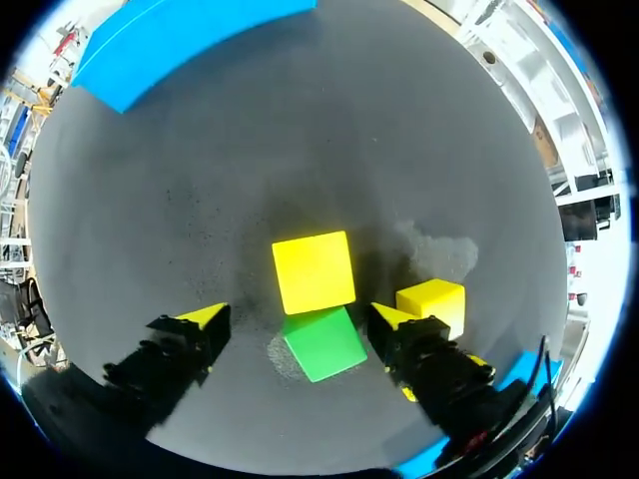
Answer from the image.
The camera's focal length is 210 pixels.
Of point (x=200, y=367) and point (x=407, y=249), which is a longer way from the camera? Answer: point (x=407, y=249)
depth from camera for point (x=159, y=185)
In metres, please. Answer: 0.108
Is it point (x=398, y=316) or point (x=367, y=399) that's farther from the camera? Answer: point (x=367, y=399)
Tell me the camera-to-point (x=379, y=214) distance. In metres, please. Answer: 0.108
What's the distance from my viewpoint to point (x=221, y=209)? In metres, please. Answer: 0.108
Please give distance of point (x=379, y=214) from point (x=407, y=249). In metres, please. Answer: 0.026
